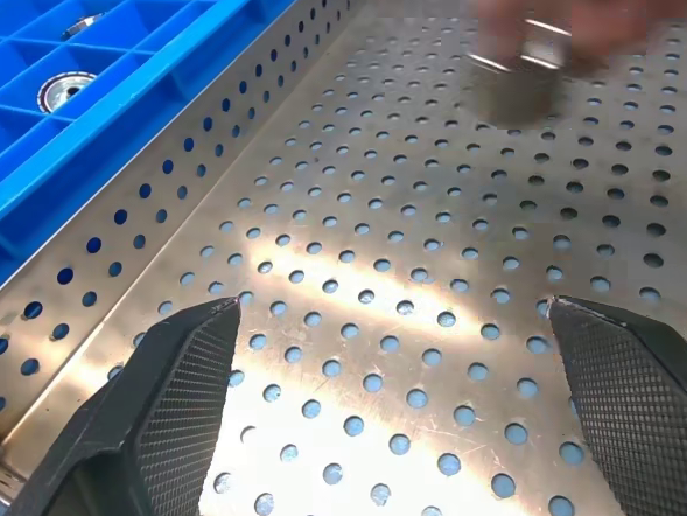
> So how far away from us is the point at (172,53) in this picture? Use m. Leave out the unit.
0.199
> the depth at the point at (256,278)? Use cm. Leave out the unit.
20.0
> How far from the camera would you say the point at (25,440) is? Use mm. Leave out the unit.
170
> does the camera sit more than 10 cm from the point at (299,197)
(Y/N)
Y
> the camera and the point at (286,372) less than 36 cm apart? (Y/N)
Y
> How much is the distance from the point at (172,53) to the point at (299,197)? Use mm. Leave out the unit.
85
